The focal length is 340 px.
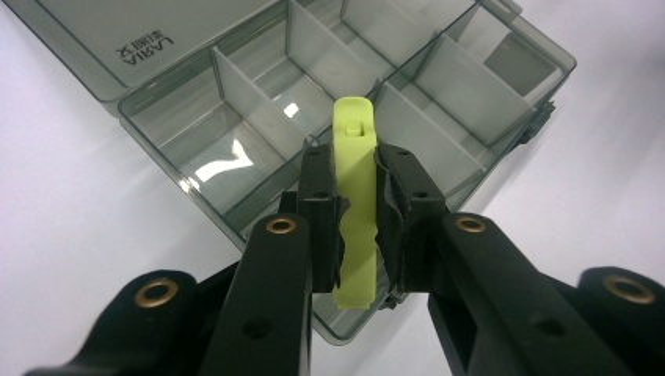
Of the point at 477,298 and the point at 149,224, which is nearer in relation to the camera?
the point at 477,298

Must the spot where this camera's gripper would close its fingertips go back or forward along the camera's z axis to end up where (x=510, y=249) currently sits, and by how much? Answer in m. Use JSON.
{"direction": "back", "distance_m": 0.044}

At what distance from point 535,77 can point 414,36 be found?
75 millimetres

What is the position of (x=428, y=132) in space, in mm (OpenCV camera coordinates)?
(46, -27, 164)

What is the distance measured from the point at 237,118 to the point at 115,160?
0.212ft

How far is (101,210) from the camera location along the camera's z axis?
161mm

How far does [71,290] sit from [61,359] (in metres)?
0.03

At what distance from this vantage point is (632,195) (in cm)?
21.7

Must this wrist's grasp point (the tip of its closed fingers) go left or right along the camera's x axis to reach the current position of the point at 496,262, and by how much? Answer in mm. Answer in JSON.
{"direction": "right", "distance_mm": 21}

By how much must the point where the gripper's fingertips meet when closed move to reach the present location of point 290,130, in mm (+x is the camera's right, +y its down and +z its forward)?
(-29, -28, 40)

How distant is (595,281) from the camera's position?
0.06m

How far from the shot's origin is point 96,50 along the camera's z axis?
0.17 metres

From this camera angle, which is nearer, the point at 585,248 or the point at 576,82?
the point at 585,248

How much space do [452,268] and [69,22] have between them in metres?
0.23

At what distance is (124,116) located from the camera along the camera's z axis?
0.14 metres

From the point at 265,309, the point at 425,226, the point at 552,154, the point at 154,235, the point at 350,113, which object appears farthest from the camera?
the point at 552,154

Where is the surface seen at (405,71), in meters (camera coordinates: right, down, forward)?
(0.038, -0.062, 0.178)

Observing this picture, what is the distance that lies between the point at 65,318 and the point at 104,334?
12.5 cm

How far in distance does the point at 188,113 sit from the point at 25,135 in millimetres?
78

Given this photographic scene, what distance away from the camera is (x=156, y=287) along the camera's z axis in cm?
6.2

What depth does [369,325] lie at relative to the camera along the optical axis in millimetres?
162

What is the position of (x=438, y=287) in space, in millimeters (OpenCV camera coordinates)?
(25, 23, 80)

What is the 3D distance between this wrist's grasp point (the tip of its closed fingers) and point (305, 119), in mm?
97

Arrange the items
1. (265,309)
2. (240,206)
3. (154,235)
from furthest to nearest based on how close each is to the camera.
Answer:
(154,235)
(240,206)
(265,309)

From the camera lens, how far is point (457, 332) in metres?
0.07

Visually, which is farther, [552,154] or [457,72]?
[552,154]

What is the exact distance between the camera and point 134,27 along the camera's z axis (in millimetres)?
186
